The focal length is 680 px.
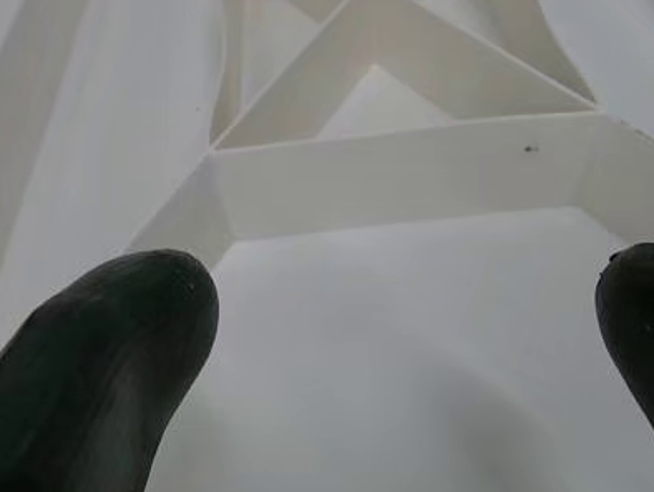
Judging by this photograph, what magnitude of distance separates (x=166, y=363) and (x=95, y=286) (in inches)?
0.50

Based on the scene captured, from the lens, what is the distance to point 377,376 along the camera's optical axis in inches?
5.59

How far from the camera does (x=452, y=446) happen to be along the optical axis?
0.424 ft

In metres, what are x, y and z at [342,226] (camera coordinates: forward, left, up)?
(0.169, -0.004, 0.005)

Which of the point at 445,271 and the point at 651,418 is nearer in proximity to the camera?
the point at 651,418

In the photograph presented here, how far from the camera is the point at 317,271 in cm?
16.3

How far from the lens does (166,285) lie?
87mm

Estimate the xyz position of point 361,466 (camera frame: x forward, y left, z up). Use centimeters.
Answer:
(12.9, -0.7, -4.2)

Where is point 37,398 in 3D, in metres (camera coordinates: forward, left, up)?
(0.062, 0.026, -0.014)

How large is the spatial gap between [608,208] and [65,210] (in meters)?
0.138

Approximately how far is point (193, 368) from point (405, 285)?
0.074 m

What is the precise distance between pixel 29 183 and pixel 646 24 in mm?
189

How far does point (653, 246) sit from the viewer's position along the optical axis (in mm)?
93

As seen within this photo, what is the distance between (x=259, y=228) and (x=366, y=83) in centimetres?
6.0

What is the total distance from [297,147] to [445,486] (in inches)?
3.00

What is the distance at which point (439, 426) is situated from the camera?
0.435 ft

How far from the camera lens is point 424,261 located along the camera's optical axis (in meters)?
0.162

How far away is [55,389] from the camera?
63 millimetres

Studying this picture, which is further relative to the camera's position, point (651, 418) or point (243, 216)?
point (243, 216)

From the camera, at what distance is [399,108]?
19.3cm

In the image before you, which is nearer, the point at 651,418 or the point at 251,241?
the point at 651,418
